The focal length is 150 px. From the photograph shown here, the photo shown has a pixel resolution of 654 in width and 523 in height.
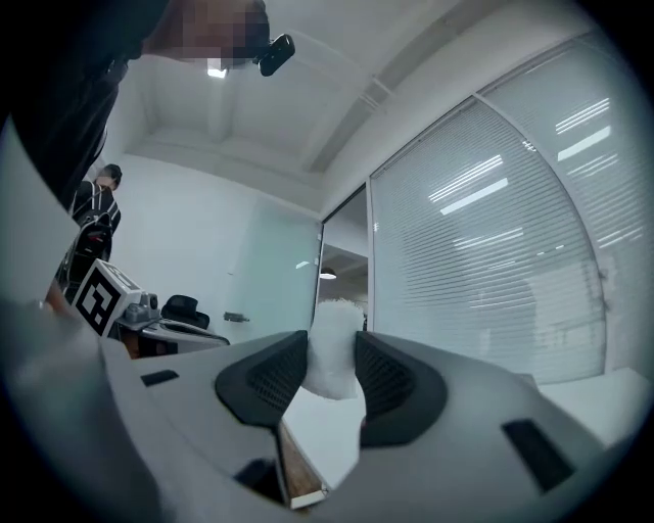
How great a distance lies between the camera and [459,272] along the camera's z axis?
56.0cm

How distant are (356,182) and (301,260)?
41.45 inches

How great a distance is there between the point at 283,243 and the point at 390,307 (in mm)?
1319

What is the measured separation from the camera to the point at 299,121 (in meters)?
1.686

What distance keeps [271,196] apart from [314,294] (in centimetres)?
130.0

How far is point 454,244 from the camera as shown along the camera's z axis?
60.6 cm

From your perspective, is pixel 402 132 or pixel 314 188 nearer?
pixel 402 132

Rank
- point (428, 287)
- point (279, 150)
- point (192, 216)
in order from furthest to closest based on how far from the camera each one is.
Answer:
point (279, 150) > point (192, 216) > point (428, 287)

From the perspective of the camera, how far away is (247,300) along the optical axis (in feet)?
4.539

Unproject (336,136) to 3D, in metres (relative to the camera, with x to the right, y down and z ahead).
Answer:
(0.113, -1.750, 1.914)

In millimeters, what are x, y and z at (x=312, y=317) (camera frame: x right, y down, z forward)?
(-193, 701, 1698)

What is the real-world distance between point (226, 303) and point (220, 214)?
925 mm

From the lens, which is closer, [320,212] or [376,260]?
[376,260]

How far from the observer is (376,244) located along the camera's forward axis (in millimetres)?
1064

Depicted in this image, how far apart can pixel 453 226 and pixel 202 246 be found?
1939mm

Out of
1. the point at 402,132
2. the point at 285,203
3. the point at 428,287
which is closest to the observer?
the point at 428,287

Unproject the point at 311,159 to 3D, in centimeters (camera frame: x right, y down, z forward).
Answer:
(-27.5, -149.2, 214.9)

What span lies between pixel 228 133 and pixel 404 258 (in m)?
2.778

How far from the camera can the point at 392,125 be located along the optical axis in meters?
1.136

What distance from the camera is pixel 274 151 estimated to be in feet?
6.921

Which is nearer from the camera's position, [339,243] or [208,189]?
[208,189]

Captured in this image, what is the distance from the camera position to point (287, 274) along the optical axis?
65.32 inches

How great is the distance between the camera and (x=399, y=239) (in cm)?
90.7
